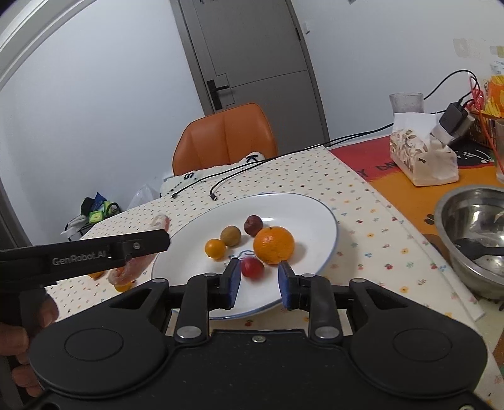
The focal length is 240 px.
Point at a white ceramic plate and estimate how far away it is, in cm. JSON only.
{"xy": [312, 225], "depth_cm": 25.9}
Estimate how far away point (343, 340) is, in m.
0.054
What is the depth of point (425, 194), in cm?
27.7
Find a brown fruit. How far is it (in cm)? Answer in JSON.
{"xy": [252, 225], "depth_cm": 29.2}
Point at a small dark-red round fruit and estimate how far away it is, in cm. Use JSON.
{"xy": [252, 268], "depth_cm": 22.9}
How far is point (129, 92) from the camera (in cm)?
146.2
